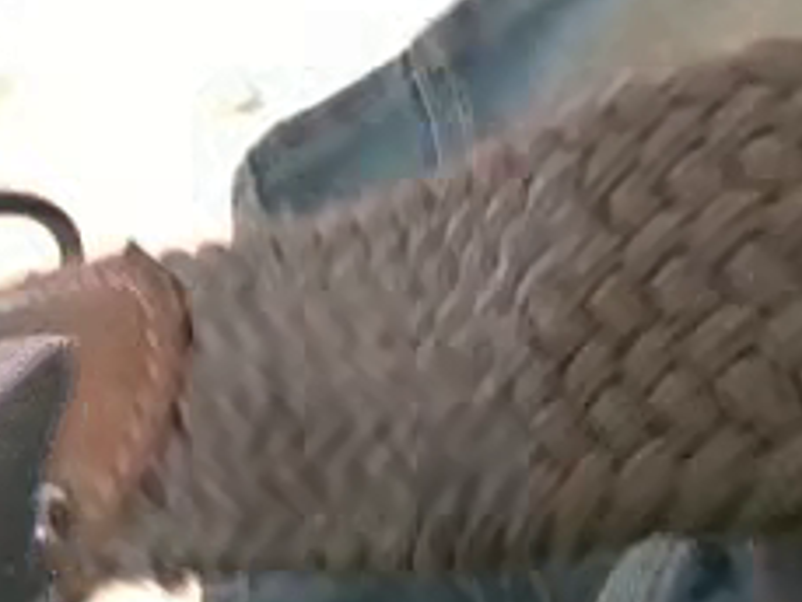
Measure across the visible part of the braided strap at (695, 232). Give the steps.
True span: about 3.0 cm
Opposite edges: (691, 64), (704, 533)
Span in pixels = sqrt((704 - 691)^2 + (533 - 64)^2) = 469 px
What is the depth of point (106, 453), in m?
0.124
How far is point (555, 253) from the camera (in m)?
0.091
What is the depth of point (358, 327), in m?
0.108
